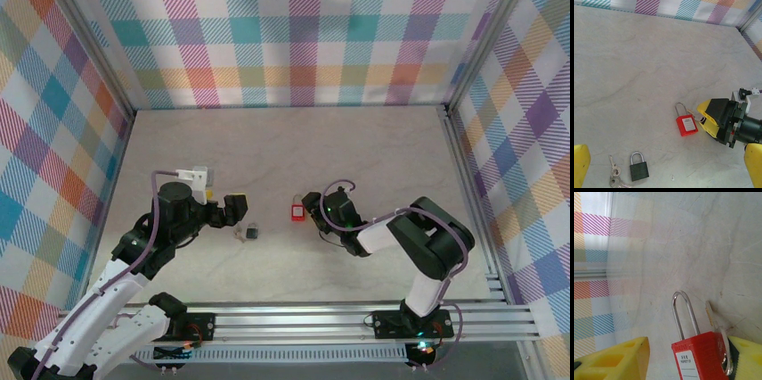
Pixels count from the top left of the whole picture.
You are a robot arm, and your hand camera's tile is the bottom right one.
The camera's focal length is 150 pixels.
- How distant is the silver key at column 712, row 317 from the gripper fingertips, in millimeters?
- I estimate 31 mm.
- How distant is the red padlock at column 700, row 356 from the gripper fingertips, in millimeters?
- I estimate 20 mm.
